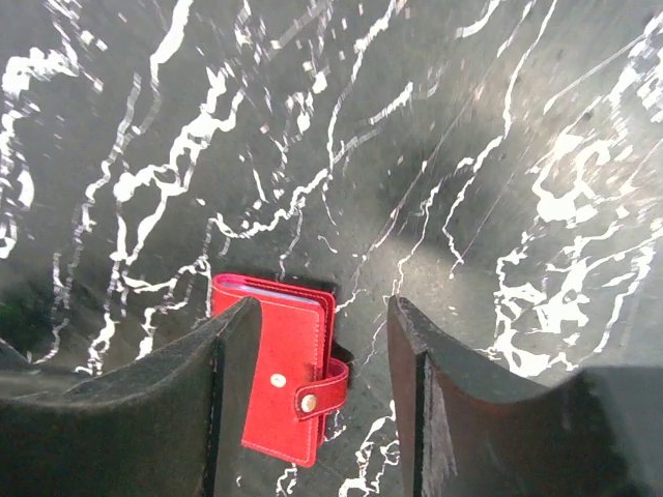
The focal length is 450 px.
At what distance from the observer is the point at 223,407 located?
100 millimetres

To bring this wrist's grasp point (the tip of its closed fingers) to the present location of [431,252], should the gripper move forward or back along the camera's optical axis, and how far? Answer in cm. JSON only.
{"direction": "forward", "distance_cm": 8.6}

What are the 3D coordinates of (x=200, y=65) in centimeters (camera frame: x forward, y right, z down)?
(25.6, -7.4, -10.3)

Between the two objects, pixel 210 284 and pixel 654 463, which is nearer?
pixel 654 463

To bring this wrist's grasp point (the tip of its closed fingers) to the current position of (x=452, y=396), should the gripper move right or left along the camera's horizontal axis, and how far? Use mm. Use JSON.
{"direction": "right", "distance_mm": 21}

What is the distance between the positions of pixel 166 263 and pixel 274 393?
110 mm

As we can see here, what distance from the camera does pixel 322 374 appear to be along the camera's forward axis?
0.843 ft

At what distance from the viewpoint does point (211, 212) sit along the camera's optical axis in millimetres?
275

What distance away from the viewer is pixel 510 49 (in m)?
0.202

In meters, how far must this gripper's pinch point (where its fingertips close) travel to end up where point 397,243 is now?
0.102

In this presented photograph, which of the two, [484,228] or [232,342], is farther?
[484,228]

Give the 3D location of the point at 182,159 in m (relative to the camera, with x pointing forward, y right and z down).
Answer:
(0.274, -0.090, -0.053)

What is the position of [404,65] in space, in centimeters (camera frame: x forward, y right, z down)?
(22.0, 3.6, -9.0)

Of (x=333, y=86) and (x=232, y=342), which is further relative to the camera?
(x=333, y=86)

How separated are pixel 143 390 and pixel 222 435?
3.5 centimetres

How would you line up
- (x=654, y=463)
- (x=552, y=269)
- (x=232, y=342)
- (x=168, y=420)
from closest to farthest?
(x=654, y=463) < (x=168, y=420) < (x=232, y=342) < (x=552, y=269)

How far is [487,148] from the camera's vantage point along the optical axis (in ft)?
0.705

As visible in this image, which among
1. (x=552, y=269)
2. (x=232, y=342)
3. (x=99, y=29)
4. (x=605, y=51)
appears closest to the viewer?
(x=232, y=342)

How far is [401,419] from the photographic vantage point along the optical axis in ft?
0.377

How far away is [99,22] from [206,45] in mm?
75

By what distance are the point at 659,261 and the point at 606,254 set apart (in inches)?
0.88

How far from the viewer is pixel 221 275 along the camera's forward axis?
27.8cm

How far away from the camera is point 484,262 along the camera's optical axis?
22.7cm

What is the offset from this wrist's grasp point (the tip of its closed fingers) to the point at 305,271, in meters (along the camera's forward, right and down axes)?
(0.114, -0.012, -0.006)

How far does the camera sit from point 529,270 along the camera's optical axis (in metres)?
0.221

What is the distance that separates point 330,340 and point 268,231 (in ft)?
0.241

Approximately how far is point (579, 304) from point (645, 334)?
3.3 centimetres
